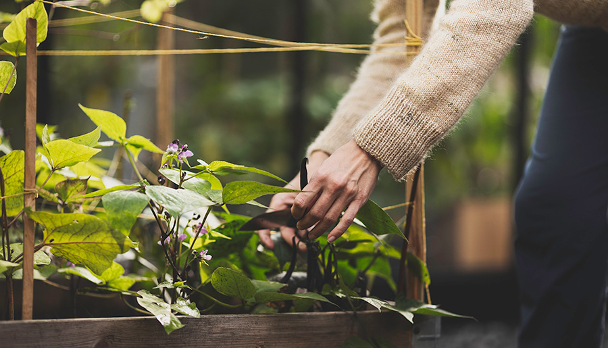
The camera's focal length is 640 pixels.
longest extent of the green leaf located at column 81, row 239	149 mm
the ribbed sweater cuff located at column 397, row 137 real width	124 mm
the wooden plank located at column 30, row 166 depth (from camera)	910 mm
